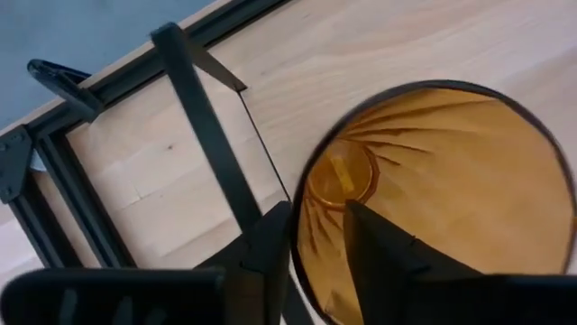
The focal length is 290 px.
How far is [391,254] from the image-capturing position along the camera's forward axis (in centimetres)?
6.6

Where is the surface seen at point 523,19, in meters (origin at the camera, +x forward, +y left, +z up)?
(0.232, -0.186, 0.117)

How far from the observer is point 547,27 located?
231 millimetres

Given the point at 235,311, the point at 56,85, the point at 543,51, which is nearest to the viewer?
the point at 235,311

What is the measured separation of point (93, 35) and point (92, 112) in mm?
78

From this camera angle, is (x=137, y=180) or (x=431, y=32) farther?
(x=137, y=180)

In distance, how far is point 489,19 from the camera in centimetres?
23.4

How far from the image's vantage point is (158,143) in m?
0.304

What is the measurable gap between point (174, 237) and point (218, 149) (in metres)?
0.227

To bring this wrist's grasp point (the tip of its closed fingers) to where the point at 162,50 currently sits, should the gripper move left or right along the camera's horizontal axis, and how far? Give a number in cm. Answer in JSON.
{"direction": "left", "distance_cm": 6.6}

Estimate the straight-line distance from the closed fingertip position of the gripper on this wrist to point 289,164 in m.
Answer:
0.149

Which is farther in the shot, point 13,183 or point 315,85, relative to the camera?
point 13,183

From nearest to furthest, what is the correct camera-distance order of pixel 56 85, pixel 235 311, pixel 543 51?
pixel 235 311
pixel 543 51
pixel 56 85

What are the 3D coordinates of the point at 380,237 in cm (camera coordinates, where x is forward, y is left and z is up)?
(7.4, -2.3, -1.8)

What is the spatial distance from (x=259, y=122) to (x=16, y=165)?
0.254 m

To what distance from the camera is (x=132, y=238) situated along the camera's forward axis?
31.4 centimetres

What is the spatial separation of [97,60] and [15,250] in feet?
0.734

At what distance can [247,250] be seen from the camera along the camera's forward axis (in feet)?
0.229

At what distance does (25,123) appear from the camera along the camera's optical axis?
29.4 cm

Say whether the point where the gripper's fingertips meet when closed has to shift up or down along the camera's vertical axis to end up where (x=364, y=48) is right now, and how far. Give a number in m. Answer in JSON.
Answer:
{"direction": "up", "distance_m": 0.118}

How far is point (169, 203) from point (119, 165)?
68 millimetres

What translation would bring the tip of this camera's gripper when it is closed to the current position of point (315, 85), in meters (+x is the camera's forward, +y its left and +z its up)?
(0.141, -0.010, 0.088)

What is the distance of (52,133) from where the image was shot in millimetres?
295

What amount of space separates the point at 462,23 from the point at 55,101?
389 mm

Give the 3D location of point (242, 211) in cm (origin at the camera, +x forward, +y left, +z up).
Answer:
(11.8, 2.0, -1.9)

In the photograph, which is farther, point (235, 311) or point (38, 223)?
point (38, 223)

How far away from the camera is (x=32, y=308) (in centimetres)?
3.7
